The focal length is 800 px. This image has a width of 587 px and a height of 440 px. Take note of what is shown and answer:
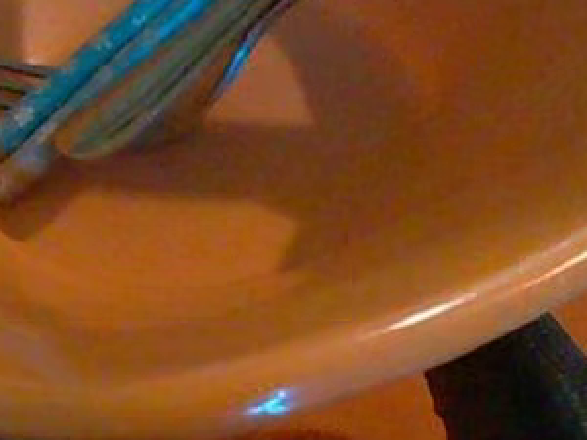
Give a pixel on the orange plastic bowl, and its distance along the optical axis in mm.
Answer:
(188,212), 140 mm

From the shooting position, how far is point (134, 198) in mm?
142

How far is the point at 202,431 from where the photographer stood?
2.31 inches

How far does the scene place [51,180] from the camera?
142 millimetres

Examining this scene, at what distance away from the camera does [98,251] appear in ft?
0.43

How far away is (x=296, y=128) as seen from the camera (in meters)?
0.15

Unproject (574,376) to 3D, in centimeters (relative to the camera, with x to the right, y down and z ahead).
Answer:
(2.4, 1.4, 6.9)

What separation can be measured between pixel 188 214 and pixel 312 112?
3.1cm

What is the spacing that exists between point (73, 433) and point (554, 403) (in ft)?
0.13

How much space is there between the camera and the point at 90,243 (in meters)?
0.13

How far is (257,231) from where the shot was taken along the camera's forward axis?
0.14 metres

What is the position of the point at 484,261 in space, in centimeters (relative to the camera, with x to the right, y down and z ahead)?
(1.5, 0.4, 6.4)

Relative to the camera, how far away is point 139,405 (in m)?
0.06
